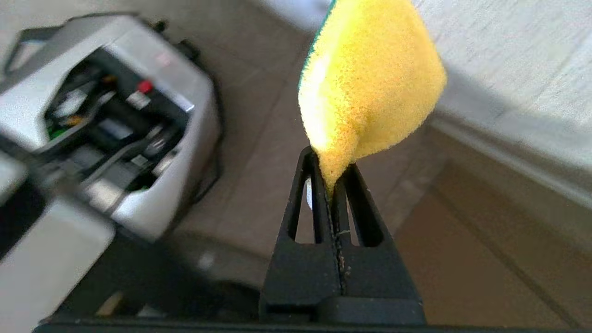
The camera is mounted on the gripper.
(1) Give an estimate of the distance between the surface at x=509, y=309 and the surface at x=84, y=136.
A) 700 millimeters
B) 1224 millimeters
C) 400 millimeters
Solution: B)
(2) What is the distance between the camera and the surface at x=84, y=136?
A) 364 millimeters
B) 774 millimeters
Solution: B)
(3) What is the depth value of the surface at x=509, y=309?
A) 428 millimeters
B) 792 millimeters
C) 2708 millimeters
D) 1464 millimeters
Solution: B)
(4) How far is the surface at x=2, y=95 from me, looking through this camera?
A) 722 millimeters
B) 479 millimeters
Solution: A)
